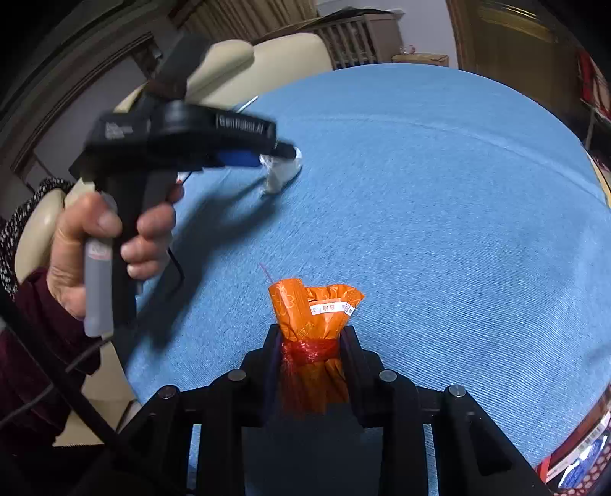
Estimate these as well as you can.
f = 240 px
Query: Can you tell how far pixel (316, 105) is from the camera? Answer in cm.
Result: Approximately 34.2 cm
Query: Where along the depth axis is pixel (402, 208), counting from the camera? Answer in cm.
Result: Approximately 16.4 cm
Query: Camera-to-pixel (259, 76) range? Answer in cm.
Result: Approximately 54.9 cm
